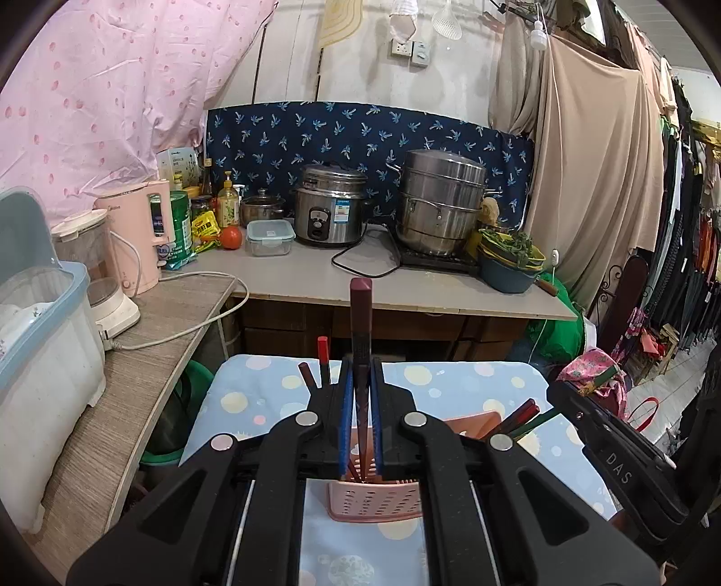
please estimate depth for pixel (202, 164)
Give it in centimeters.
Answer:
Approximately 97.9 cm
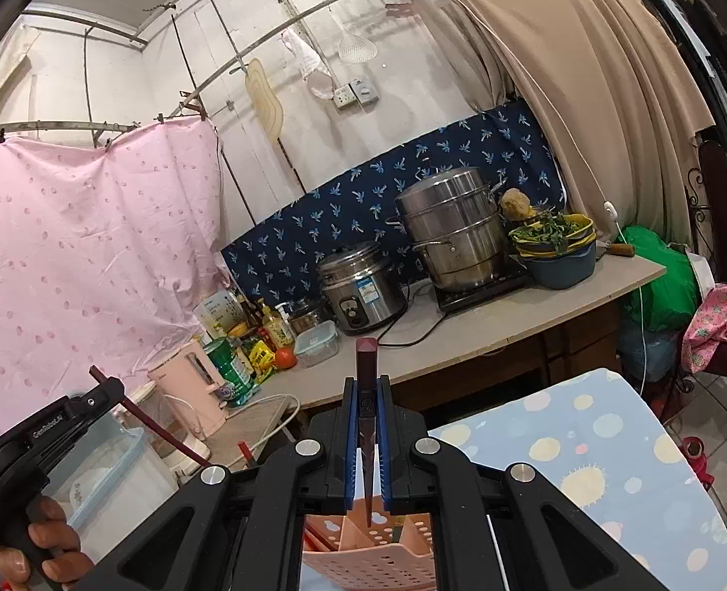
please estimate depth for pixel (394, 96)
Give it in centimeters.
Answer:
Approximately 108.8 cm
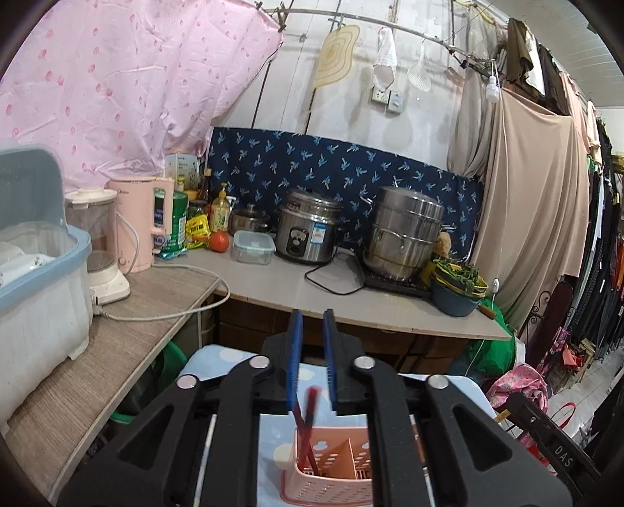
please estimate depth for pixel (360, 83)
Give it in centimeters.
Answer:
Approximately 102.6 cm
